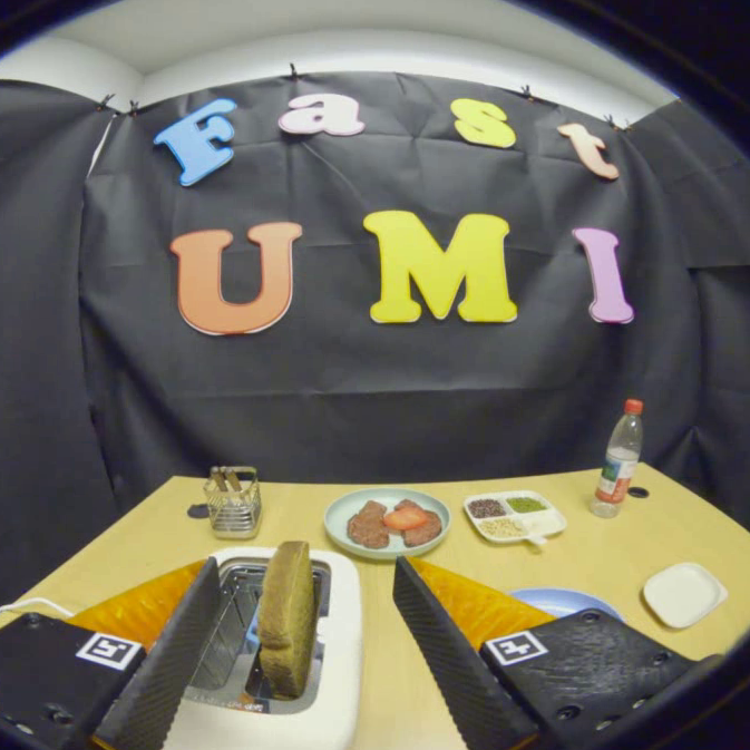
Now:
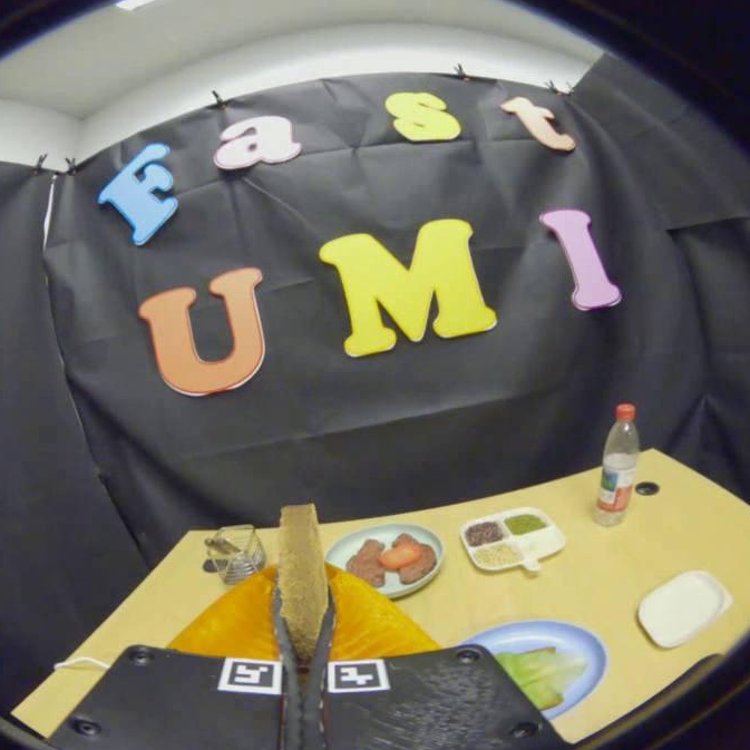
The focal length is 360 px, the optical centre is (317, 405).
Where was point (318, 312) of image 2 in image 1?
[350, 276]
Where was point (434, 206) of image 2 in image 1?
[478, 202]
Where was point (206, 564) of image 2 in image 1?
[192, 509]
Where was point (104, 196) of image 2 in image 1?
[160, 138]
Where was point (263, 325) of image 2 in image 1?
[294, 278]
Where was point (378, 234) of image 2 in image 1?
[422, 215]
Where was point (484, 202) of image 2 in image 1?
[524, 207]
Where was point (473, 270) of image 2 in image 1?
[503, 264]
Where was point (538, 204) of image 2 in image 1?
[573, 220]
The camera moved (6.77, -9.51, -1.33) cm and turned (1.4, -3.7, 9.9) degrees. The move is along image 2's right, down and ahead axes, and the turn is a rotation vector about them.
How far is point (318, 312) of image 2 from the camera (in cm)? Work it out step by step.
Match in image 1: (350, 276)
Lens distortion: too large to triangulate
Depth ≈ 78.7 cm
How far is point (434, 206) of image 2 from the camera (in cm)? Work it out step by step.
Match in image 1: (478, 202)
Lens distortion: too large to triangulate
Depth ≈ 70.2 cm
